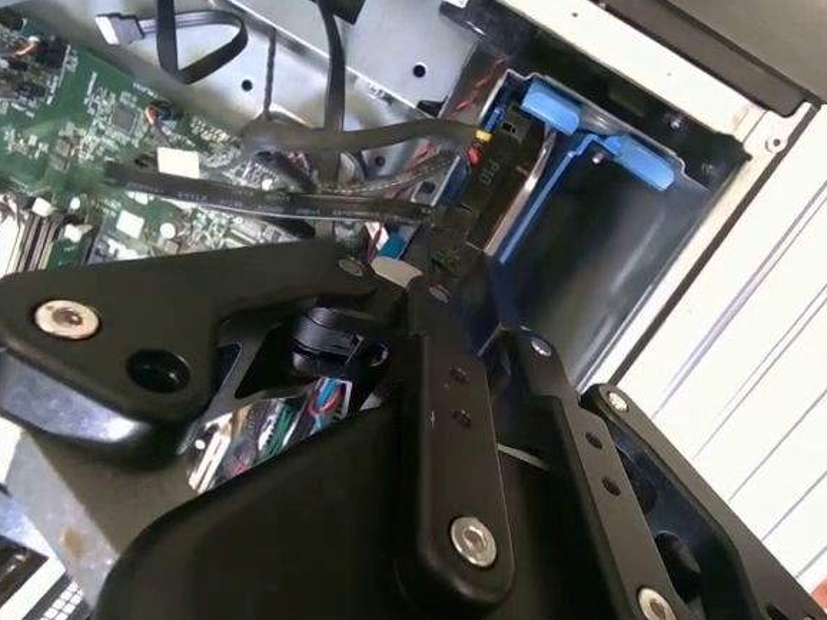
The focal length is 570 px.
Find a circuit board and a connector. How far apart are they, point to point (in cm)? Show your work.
Circuit board: at (63, 115), depth ~ 30.1 cm
Connector: at (120, 29), depth ~ 28.7 cm
Gap in the image plane ~ 5.5 cm
Depth gap = 30.1 - 28.7 = 1.4 cm
Straight-line distance = sqrt(gap in the image plane**2 + depth gap**2) = sqrt(5.5**2 + 1.4**2) = 5.7 cm
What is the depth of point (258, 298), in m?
0.09
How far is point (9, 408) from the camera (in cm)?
6.5
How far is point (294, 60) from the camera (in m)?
0.30
